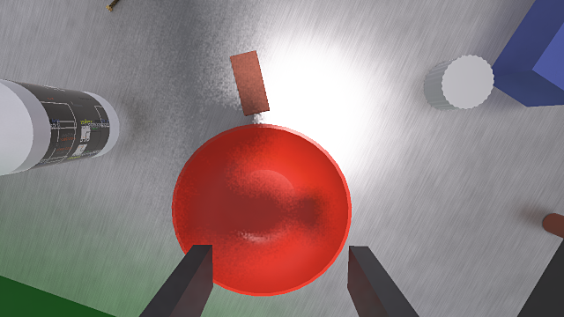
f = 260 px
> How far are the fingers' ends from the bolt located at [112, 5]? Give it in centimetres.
The distance from the fingertips to the bolt located at [112, 5] is 26.7 cm.
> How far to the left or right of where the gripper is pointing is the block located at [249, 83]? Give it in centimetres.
Taken left-right from the claw, the block located at [249, 83] is located 2.8 cm left.
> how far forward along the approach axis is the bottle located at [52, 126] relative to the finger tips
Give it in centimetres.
Depth-wise, along the approach, the bottle located at [52, 126] lies in front of the fingers by 5.2 cm.
